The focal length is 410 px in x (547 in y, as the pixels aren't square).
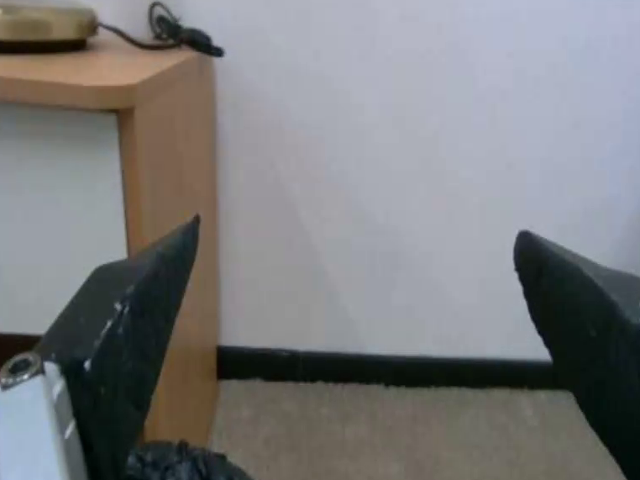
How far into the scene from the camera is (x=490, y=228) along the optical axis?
0.710 m

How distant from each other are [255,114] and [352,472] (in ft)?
1.453

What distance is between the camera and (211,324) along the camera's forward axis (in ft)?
2.168

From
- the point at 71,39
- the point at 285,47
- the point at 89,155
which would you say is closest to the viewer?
the point at 89,155

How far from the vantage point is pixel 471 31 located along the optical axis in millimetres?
615

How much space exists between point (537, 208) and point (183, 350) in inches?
23.51

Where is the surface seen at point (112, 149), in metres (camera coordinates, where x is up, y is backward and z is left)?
(0.050, -0.301, 0.152)

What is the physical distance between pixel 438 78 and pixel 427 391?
437mm

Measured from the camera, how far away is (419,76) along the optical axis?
24.85 inches

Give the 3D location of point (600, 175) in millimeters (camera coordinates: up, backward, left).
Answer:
(83, -692, -483)

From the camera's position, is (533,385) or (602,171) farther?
(533,385)

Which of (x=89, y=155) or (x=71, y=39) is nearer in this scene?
(x=89, y=155)

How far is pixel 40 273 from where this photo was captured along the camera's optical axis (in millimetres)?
329

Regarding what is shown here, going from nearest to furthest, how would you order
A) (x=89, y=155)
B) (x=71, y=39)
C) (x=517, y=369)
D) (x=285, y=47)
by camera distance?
1. (x=89, y=155)
2. (x=71, y=39)
3. (x=285, y=47)
4. (x=517, y=369)

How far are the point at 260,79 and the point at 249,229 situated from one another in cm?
18.4

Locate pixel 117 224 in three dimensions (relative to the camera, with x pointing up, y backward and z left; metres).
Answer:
(0.009, -0.320, 0.158)

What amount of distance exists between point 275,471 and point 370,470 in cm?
15.0

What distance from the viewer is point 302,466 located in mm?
633

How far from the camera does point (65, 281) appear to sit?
333 mm

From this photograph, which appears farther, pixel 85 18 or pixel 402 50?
pixel 402 50

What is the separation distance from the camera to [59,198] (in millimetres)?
310

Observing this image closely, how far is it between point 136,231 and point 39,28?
6.86 inches

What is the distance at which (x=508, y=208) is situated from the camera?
0.701 meters
